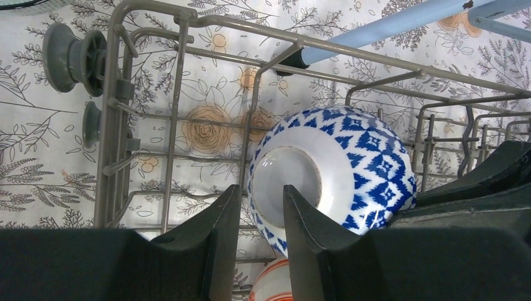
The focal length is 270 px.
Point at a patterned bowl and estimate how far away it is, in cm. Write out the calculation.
Position in the image: (330, 152)
Edge pixels: (250, 197), (406, 150)
Size in pixels = sqrt((406 - 250)**2 + (197 - 150)**2) = 163 px
Actual size ~ 9.6 cm
Depth = focal length * actual size / size in pixels = 270 * 9.6 / 163 = 15.9 cm
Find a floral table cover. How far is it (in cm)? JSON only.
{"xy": [47, 160], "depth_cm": 18.4}
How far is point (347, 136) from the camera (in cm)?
15.1
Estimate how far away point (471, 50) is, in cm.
30.5
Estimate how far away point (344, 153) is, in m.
0.148
